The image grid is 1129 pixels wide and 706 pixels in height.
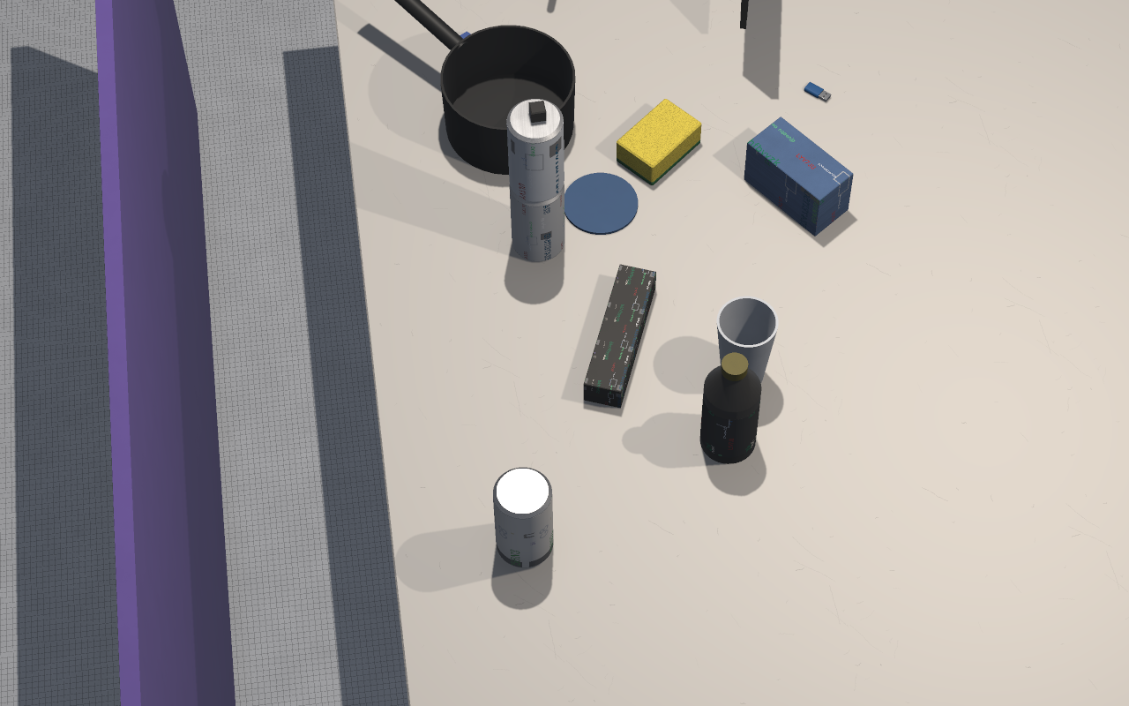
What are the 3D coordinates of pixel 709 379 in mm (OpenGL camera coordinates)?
(165, -31, -2760)

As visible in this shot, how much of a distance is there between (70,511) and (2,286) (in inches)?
17.52

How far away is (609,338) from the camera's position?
9.508 feet

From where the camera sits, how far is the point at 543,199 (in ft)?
9.502

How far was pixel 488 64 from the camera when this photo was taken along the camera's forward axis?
314.2cm

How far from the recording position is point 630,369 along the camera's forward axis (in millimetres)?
2898

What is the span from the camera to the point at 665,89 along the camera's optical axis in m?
3.154

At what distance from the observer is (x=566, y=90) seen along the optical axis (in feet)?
10.227

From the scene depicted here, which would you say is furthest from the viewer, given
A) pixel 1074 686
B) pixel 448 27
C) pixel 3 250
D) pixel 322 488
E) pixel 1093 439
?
pixel 3 250

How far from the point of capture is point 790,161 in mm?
2993

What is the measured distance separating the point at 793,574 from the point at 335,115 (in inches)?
63.88

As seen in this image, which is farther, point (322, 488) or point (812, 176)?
point (322, 488)

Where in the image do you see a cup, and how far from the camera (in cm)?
[747,331], 288.1 cm

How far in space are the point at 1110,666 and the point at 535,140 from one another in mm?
880

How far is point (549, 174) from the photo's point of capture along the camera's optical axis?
112.59 inches

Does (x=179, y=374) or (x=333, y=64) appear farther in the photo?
(x=333, y=64)

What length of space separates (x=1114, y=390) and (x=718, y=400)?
505 mm

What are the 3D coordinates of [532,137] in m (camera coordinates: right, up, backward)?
(-0.037, 0.249, -2.803)
